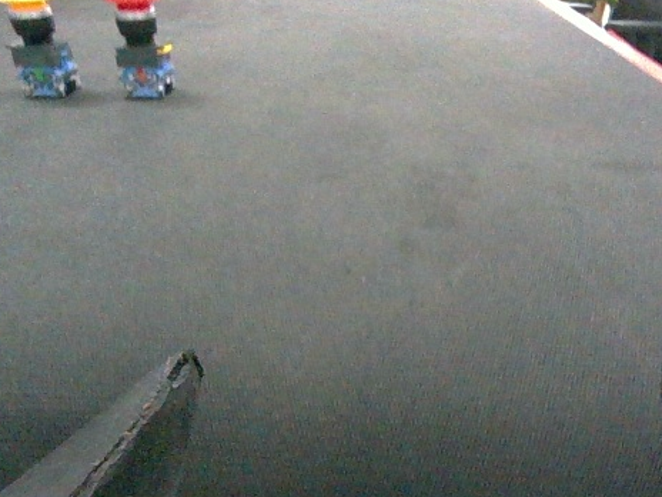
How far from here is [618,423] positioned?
18.9cm

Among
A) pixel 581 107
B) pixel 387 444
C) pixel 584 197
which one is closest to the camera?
pixel 387 444

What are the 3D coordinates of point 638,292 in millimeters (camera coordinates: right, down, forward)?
(132, 19, 236)

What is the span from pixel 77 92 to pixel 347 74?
23.2 centimetres

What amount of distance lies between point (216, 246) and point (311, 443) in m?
0.12

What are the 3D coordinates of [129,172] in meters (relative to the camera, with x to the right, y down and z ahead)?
(-0.119, -0.045, 0.350)

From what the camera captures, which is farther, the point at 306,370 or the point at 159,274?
the point at 159,274

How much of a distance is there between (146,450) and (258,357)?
133 millimetres

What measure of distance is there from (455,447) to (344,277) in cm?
9.0

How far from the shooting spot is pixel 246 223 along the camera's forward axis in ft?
0.96

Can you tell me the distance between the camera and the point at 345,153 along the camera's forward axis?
14.52 inches

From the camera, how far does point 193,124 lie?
0.42 m

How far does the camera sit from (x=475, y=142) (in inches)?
15.11

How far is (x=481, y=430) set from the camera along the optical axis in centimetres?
19.1

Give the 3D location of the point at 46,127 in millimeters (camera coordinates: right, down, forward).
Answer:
(-199, -85, 420)

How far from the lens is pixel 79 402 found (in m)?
0.21

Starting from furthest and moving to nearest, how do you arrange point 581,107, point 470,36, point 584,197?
point 470,36
point 581,107
point 584,197

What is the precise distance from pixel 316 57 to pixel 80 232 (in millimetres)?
380

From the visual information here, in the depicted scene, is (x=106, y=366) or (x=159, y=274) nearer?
(x=106, y=366)

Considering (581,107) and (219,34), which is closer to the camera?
(581,107)

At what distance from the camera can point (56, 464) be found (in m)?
0.07

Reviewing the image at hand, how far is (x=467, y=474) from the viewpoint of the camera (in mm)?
183

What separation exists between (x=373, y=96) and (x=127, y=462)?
17.04 inches
